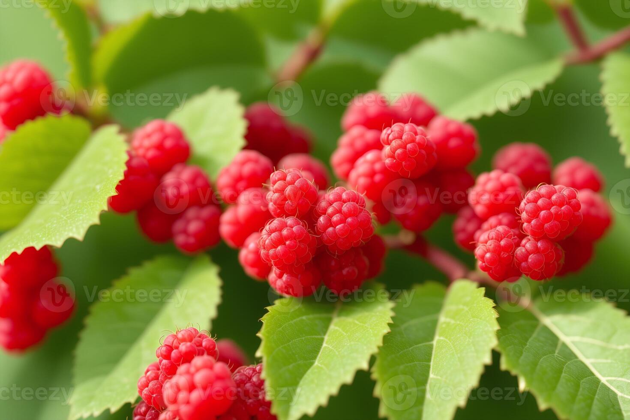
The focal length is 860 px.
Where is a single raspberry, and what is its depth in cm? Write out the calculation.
Position in the image: (343, 220)
Edges: (339, 186), (346, 250)
Apparent size = √((346 - 339)² + (250 - 186)²) = 64 px
Real size ≈ 1.8 cm
Distance from the camera = focal length × real size / apparent size = 860 × 1.8 / 64 = 24.2 cm
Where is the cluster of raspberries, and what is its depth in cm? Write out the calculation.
Position in the image: (532, 214)
Edges: (455, 237), (600, 196)
Apparent size = √((600 - 455)² + (237 - 196)²) = 151 px
Real size ≈ 4.4 cm
Distance from the camera = focal length × real size / apparent size = 860 × 4.4 / 151 = 25.1 cm
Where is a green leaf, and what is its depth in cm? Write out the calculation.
Position in the image: (475, 72)
Edges: (380, 80), (562, 63)
Apparent size = √((562 - 380)² + (80 - 63)²) = 183 px
Real size ≈ 6.7 cm
Distance from the camera = focal length × real size / apparent size = 860 × 6.7 / 183 = 31.5 cm
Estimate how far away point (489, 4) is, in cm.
28.4
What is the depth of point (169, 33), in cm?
32.2
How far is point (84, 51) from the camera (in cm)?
31.5
